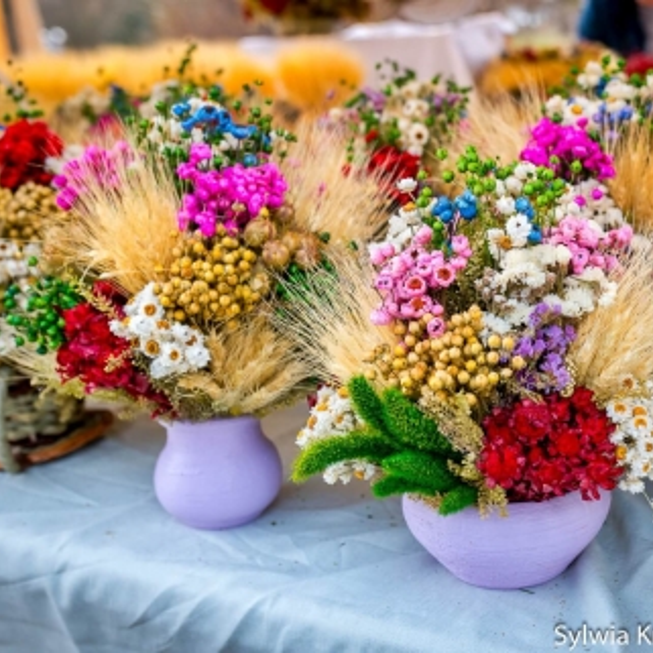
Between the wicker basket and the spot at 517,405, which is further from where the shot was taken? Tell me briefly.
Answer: Probably the wicker basket.
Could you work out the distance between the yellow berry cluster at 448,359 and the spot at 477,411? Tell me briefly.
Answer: 0.048 m
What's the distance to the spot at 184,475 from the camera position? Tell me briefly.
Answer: About 0.916 m.
